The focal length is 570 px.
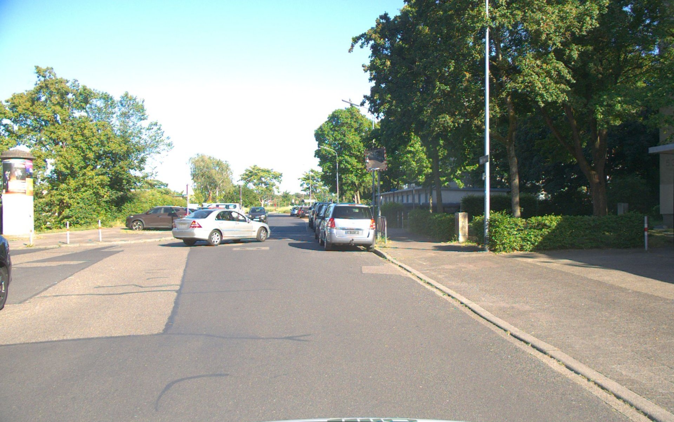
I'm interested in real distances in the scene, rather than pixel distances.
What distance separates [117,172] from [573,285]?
38.3 metres

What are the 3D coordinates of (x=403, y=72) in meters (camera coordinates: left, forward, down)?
(-2.23, 20.63, -4.68)

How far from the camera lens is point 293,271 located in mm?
12012

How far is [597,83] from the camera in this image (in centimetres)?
2293

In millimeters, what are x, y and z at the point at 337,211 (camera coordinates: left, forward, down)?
(178, 19159, 118)

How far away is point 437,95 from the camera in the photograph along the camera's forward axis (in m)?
20.4

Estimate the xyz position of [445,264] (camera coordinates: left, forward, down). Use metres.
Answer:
(-2.45, 13.39, 1.27)

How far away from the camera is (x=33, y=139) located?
1438 inches

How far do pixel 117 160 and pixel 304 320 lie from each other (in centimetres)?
3779

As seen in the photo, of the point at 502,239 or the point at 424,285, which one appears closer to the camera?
the point at 424,285

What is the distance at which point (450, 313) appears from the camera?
298 inches

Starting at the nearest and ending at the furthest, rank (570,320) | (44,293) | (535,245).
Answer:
(570,320)
(44,293)
(535,245)

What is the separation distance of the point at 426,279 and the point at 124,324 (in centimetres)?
581

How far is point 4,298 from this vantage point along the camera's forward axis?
8595mm

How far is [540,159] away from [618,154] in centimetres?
745

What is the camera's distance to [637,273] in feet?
34.3

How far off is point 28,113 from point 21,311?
3269 centimetres

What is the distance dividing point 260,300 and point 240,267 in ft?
14.5

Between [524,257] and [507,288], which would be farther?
[524,257]

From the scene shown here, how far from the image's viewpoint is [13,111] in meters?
34.1

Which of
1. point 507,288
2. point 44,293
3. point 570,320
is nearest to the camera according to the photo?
point 570,320

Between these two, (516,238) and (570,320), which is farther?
(516,238)

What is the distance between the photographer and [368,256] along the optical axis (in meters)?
15.7
